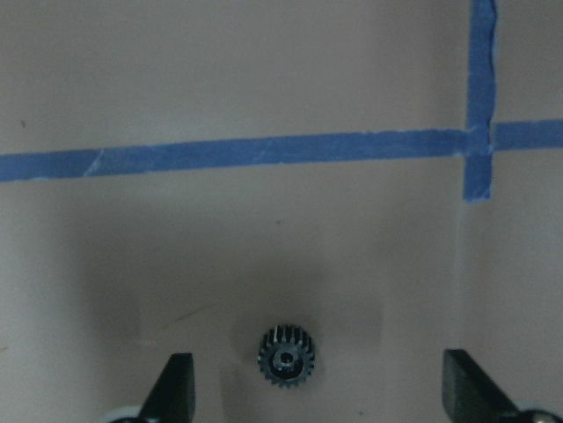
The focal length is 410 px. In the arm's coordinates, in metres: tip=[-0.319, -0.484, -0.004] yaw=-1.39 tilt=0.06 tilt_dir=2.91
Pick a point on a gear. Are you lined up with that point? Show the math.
Gear: at (286, 356)
Spot straight below the gripper: (315, 359)
Error right in the picture ~ -0.012 m
Error up in the picture ~ 0.002 m
Picture right, in the arm's axes = (cos(yaw), sin(yaw)) = (cos(-1.39), sin(-1.39)) = (0.180, -0.984)
Picture up, in the arm's axes = (-sin(yaw), cos(yaw)) = (0.984, 0.180)
Move = error right * picture right + error up * picture up = -0.012 * (0.180, -0.984) + 0.002 * (0.984, 0.180) = (0.000, 0.012) m
New position = tip + move = (-0.319, -0.484) + (0.000, 0.012) = (-0.319, -0.472) m
Length of the move = sqrt(0.000**2 + 0.012**2) = 0.012 m
Lined up (within 0.02 m)? 0.012 < 0.02, so yes
